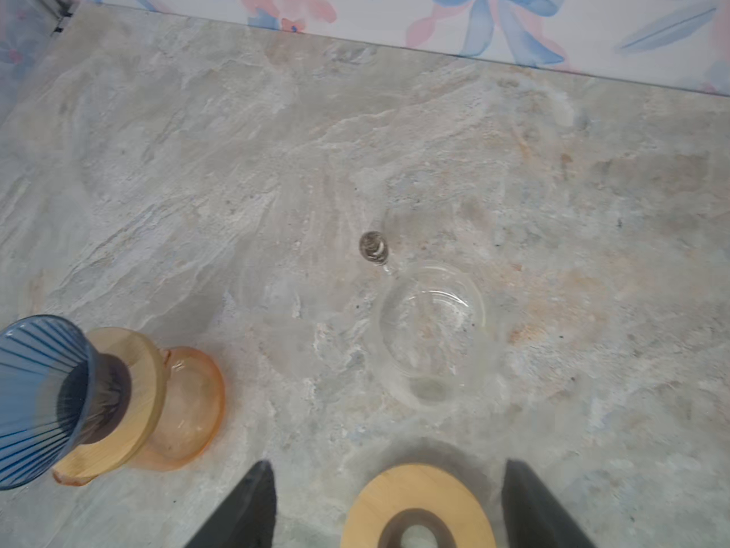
Need depth of the blue ribbed dripper at (x=23, y=401) from the camera. Report lengths in millimetres.
280 mm from the camera.
How far does the point at (x=259, y=134) lie from the point of view of this shot? Report lengths in millimetres.
Looks like 470 mm.
Estimate how far from the lens the brown handle at (x=373, y=248) is. Report lengths in millimetres.
I'd say 362 mm.
distance from the brown handle at (x=373, y=248) to the blue ribbed dripper at (x=23, y=401)? Report lengths in millimetres.
274 mm or so.
hey which is further back, the point at (x=338, y=117) or the point at (x=461, y=321)
I'd go with the point at (x=338, y=117).
